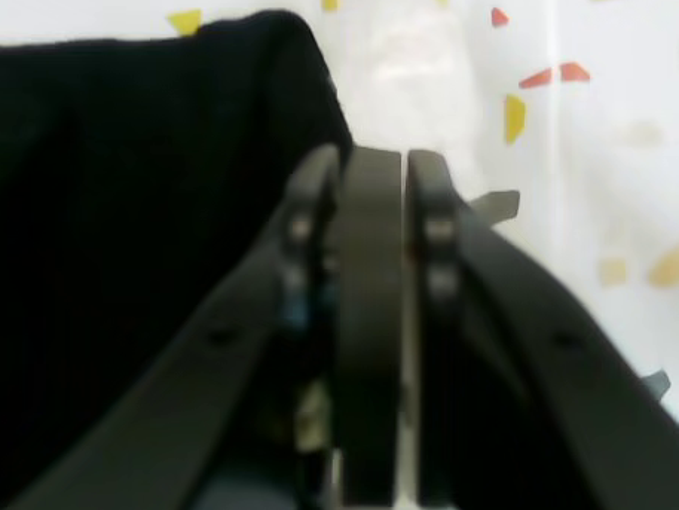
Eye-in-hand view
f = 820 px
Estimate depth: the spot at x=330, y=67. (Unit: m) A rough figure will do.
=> 0.17 metres
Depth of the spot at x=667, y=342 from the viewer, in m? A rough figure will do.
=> 0.16 metres
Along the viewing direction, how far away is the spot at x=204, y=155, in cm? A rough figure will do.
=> 15 centimetres
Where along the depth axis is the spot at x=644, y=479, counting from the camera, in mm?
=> 65 millimetres
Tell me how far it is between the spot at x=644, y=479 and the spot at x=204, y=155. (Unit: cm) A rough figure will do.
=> 11 centimetres
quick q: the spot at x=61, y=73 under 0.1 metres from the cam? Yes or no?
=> no
